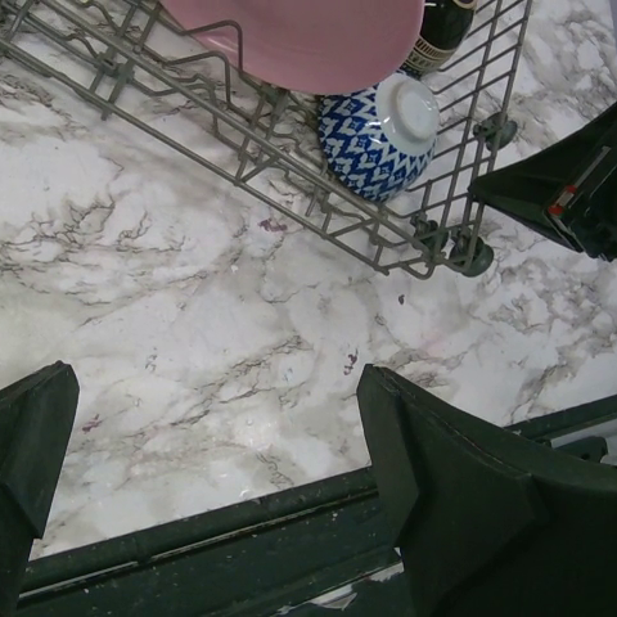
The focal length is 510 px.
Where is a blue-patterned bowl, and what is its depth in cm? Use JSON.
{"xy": [377, 131], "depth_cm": 39.7}
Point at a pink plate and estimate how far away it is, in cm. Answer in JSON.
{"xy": [305, 45], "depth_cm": 37.1}
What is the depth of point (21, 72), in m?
0.330
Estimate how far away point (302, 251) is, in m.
0.419
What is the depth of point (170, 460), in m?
0.354
